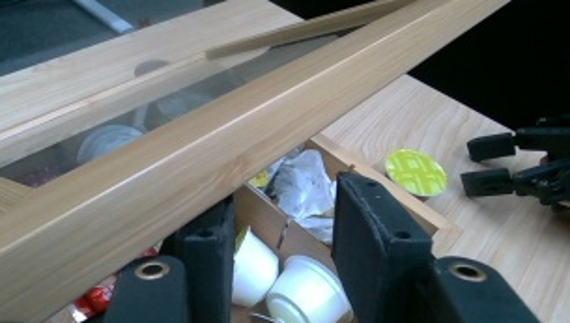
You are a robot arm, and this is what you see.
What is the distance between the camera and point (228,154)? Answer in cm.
It's 8.6 cm away.
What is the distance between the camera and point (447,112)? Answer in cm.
It's 49.8 cm away.
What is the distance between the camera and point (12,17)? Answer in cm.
It's 163.3 cm away.
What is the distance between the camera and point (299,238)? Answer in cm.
It's 24.2 cm away.
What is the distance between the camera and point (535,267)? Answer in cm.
It's 35.6 cm away.
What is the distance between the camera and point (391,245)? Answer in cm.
It's 7.4 cm away.
